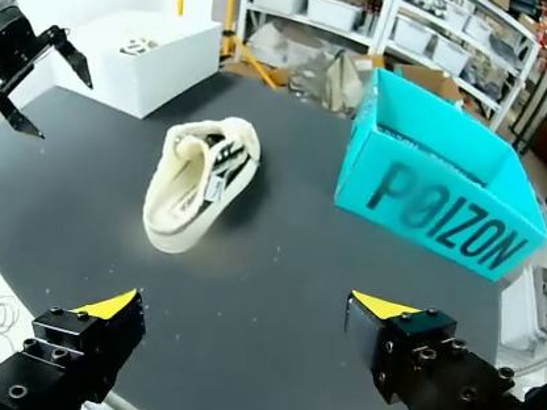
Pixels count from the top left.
Q: Point column 103, row 308 is how far from the camera, in mm? Leave out the unit.
A: 76
Q: From where this photo was taken, how far away is point column 54, row 99, in mm? Leave out the unit.
A: 502
Q: What's the camera depth reading for point column 151, row 53, in mm? Leave out the unit.
A: 429
Q: Say the depth of point column 472, row 155. [mm] Leave out the unit.
A: 534
Q: How distant is point column 477, row 147 from point column 54, row 99, in mm? Leave out the unit.
A: 1042
Q: Which is nearest the camera out of point column 477, row 147 and point column 442, row 293?
A: point column 442, row 293
Q: How far from point column 122, row 217 is point column 442, row 293, in mm? Leave out the unit.
A: 511
